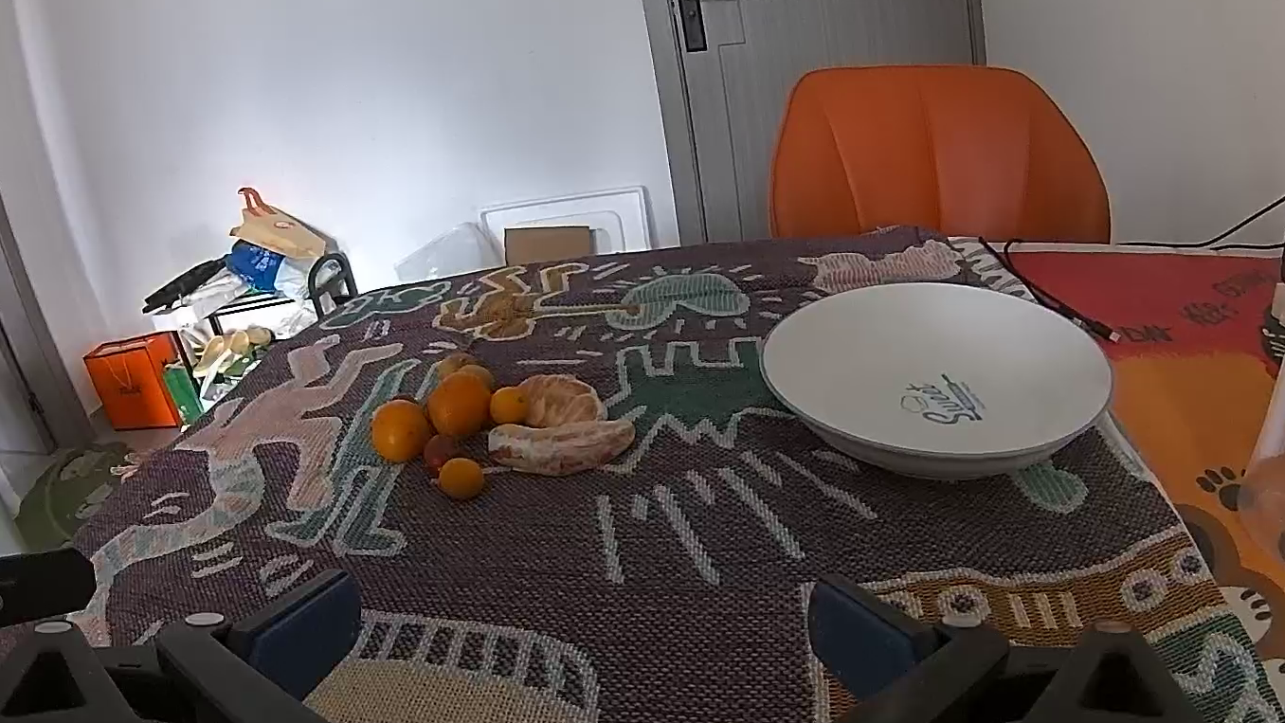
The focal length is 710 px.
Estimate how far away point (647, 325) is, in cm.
55.6
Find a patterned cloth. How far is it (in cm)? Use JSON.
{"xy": [614, 618], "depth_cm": 29.5}
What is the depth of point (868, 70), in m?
0.840
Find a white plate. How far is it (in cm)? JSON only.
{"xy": [925, 378], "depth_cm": 40.5}
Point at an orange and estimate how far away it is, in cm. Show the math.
Location: (398, 429)
Edge pixels: (385, 403), (413, 458)
Span in pixels = sqrt((413 - 385)**2 + (458 - 403)**2) = 62 px
Real span ~ 3.9 cm
Depth = focal length * real span / span in pixels = 710 * 3.9 / 62 = 44.7 cm
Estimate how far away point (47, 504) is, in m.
2.081
